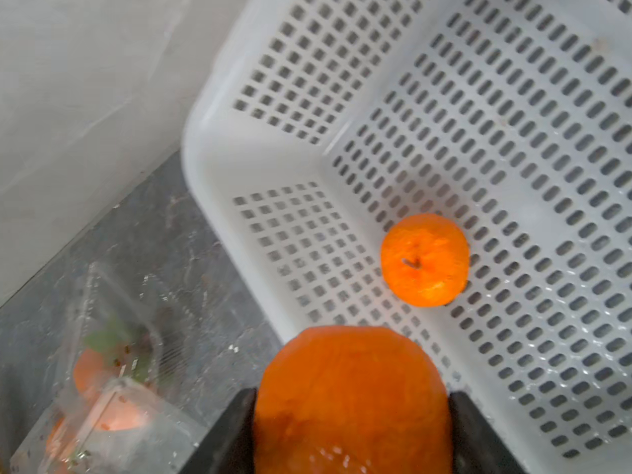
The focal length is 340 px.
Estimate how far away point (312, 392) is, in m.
0.077
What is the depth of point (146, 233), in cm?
40.0
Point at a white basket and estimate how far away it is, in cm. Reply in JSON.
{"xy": [582, 81], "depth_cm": 20.6}
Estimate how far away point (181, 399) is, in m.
0.385
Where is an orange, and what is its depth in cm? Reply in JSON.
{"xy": [351, 419], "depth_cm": 7.4}
